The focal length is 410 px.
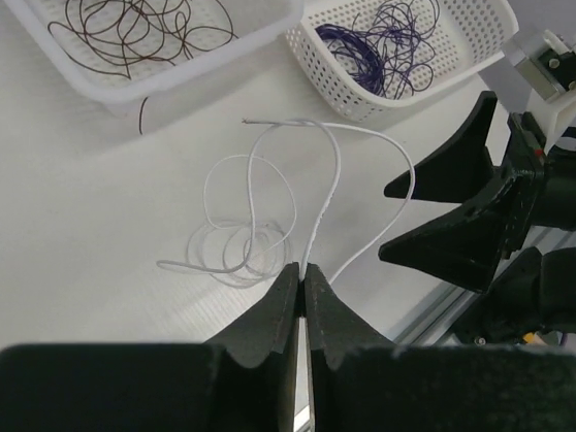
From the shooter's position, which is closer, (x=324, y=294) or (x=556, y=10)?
(x=324, y=294)

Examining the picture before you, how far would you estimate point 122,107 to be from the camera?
0.463 meters

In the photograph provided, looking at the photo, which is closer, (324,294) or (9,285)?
(324,294)

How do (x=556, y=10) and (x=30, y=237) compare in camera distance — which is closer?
(x=30, y=237)

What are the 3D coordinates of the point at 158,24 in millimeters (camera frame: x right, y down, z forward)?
(-158, -235, 506)

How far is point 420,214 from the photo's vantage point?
1.789 ft

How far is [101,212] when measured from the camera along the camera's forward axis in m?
0.427

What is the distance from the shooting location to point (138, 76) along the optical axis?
476 millimetres

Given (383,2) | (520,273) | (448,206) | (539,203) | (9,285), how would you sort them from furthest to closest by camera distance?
1. (383,2)
2. (448,206)
3. (520,273)
4. (9,285)
5. (539,203)

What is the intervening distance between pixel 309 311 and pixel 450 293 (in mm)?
482

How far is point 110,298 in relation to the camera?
40.4cm

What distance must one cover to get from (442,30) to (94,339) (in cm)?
67.6

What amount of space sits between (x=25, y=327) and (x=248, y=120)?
1.058 ft

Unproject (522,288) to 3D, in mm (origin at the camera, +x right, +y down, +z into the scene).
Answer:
(291, 89, 483)

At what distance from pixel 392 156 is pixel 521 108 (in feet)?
0.970

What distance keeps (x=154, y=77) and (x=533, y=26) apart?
1.970 feet

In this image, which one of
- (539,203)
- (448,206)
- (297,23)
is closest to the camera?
(539,203)

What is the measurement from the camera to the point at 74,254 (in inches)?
16.02

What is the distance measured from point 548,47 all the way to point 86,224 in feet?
1.371

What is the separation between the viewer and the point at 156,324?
408 millimetres

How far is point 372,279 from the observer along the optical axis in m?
0.494

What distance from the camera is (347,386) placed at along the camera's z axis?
0.033 metres

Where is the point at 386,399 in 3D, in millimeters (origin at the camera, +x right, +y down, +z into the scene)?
(8, 14, 30)
